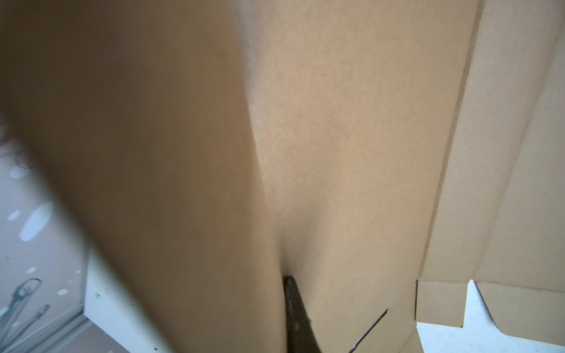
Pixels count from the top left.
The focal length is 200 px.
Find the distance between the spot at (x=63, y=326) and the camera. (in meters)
0.43 metres
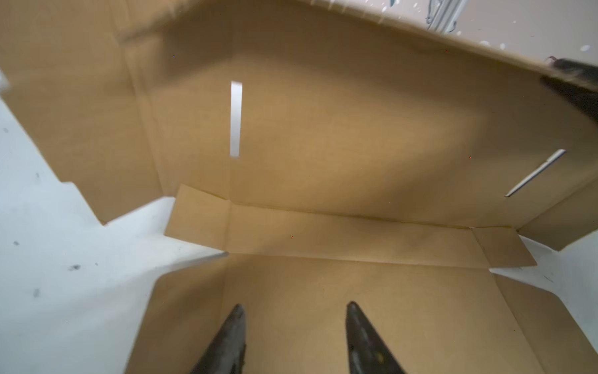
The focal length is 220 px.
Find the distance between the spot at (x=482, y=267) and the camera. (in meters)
0.24 metres
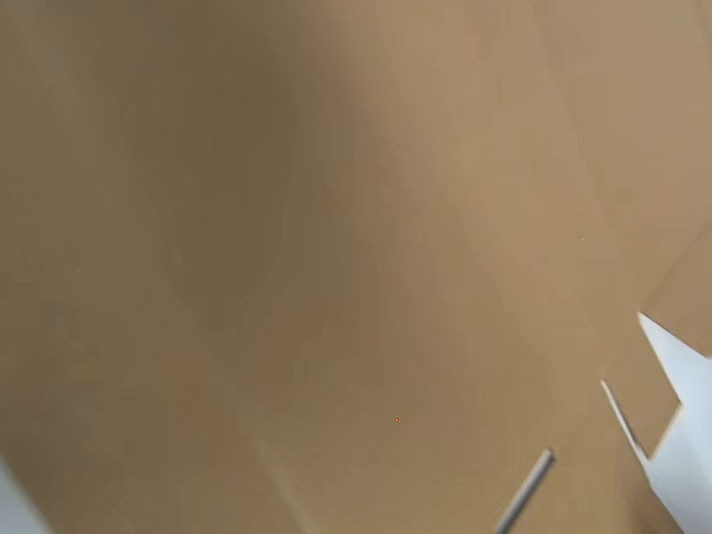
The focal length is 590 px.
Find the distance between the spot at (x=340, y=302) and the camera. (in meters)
0.20 metres
